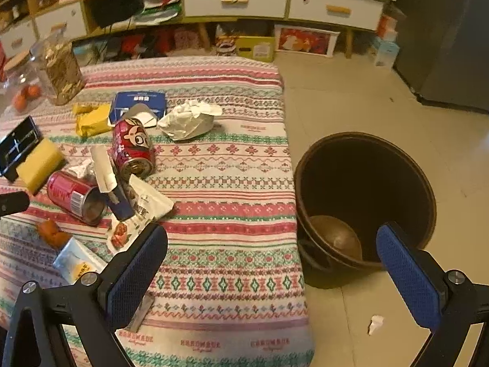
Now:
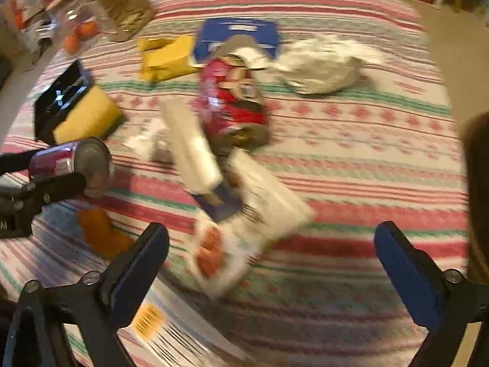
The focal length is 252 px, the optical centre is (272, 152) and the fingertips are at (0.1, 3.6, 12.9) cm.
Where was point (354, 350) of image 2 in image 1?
[213, 294]
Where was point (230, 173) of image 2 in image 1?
[130, 191]
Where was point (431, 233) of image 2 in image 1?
[262, 218]
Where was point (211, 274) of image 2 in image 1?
[121, 248]
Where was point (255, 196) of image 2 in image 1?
[143, 200]
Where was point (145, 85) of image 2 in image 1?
[79, 139]
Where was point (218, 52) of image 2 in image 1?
[124, 116]
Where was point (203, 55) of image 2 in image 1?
[116, 118]
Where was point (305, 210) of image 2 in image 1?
[173, 206]
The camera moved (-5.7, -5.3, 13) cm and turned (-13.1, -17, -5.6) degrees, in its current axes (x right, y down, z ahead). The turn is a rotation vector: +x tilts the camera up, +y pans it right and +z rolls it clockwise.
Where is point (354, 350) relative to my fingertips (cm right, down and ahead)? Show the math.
Match in image 1: (213, 294)
Lens distortion: too large to triangulate
Estimated depth ≈ 13.3 cm
Right of the camera ≈ 5.9 cm
Down from the camera ≈ 14.2 cm
Offset = (right, down, depth) − fingertips = (5.9, 14.2, 13.3) − (0.1, 3.6, 12.9) = (5.8, 10.6, 0.4) cm
Would closing now pinch that exact spot? no
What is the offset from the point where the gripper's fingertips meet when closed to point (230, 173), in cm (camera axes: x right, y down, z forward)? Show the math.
Match in image 1: (130, 191)
Lens distortion: significant, but it mostly cancels in the depth
With the camera's turn undone = (130, 191) rotated by (13.1, 17, 5.6) degrees = (217, 123)
Parallax in y = 123 − 173 = -50 px
Pixels from centre = 123 − 152 = -29 px
Depth = (focal length × move down − pixels from centre × move ahead) ÷ parallax = (252 × (-5.3) − (-29) × 13) ÷ (-50) = (-1335.6 − (-377)) ÷ (-50) = -958.6 ÷ (-50) = 19.2 cm
Right of the camera = (x − centre x) × depth ÷ focal length = (230 − 272) × 19.2 ÷ 252 = -3.2 cm
Down from the camera = (y − centre y) × depth ÷ focal length = (173 − 152) × 19.2 ÷ 252 = 1.6 cm
Offset = (right, down, depth) − fingertips = (-3.2, 1.6, 19.2) − (0.1, 3.6, 12.9) = (-3.3, -2.0, 6.3) cm
Would closing now pinch that exact spot? no
